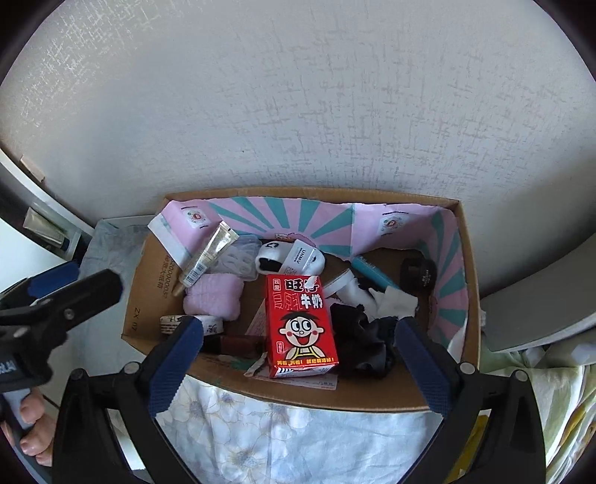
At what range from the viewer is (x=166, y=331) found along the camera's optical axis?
21.7 cm

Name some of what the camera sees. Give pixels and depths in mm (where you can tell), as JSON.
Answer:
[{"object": "cardboard box", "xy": [261, 387], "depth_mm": 141}, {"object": "black jar", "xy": [419, 274], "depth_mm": 206}, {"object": "red milk carton", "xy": [302, 328], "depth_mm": 164}, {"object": "pink folded cloth", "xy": [214, 298], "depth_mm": 233}, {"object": "white shelf", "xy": [22, 242]}, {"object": "teal pen", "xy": [374, 277], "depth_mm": 218}]

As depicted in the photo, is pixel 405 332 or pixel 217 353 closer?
pixel 405 332

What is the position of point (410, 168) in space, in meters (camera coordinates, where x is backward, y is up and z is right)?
(-0.171, 0.072, 0.099)

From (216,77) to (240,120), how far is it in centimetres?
4.3

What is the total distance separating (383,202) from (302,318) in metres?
0.116

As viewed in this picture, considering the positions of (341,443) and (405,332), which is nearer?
(405,332)

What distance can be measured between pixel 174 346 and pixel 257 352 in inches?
5.77

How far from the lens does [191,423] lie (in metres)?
0.205

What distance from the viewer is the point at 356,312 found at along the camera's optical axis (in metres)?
0.175

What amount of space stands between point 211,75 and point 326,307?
0.199 metres

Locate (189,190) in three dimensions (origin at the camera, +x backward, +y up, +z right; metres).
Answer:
(-0.248, 0.074, -0.128)

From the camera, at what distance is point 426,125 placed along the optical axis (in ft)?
0.426

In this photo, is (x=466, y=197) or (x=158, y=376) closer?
(x=158, y=376)

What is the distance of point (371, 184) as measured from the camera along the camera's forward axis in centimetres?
19.9

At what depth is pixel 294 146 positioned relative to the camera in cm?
17.6

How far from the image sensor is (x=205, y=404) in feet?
0.713

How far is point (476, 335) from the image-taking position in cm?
11.5
